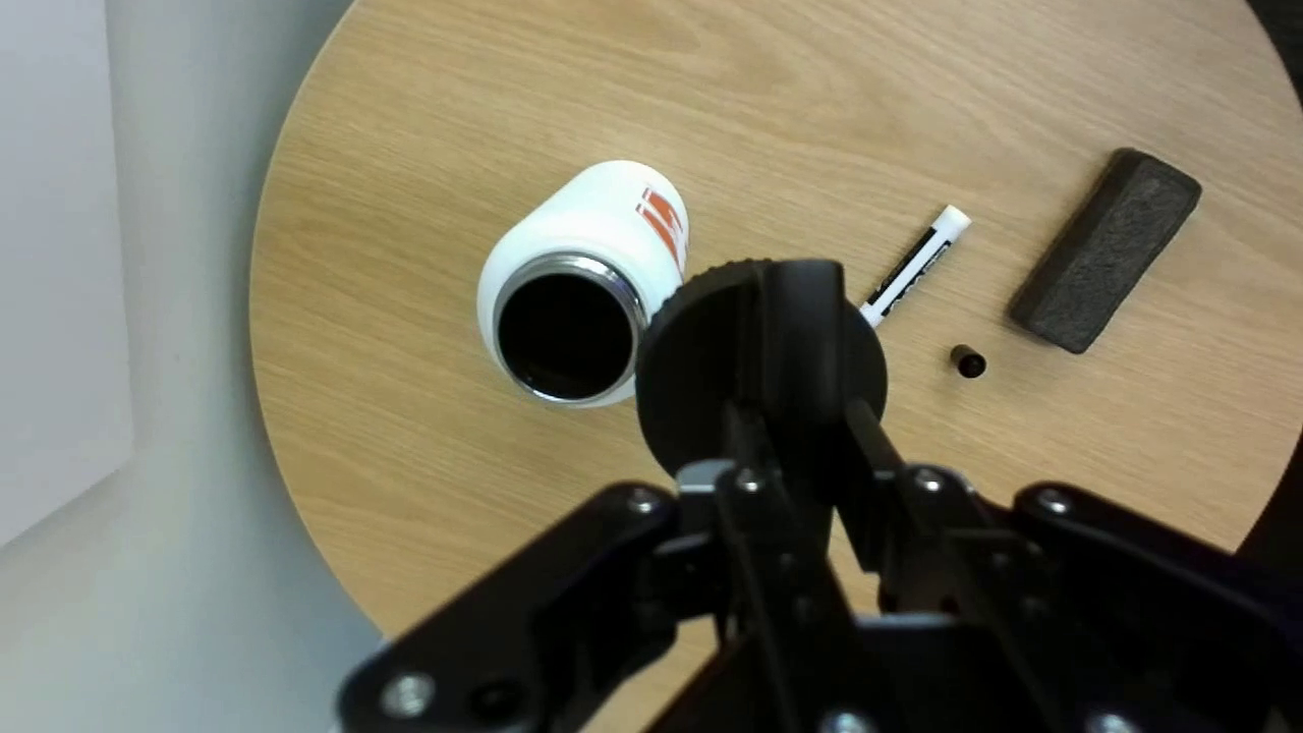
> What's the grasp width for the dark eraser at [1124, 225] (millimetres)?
54
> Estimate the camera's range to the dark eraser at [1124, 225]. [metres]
0.463
